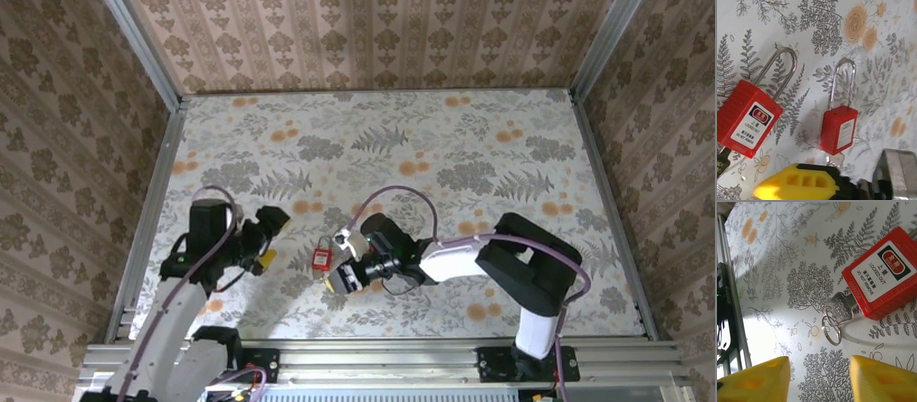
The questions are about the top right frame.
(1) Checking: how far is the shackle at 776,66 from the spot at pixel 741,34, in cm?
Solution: 4.6 cm.
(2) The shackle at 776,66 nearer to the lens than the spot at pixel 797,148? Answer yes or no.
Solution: Yes.
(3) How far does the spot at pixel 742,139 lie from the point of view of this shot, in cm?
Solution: 20.6 cm.
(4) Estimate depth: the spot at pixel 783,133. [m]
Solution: 0.273 m.
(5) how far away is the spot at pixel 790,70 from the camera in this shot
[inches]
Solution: 9.8 in.
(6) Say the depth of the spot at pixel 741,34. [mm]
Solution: 197 mm.
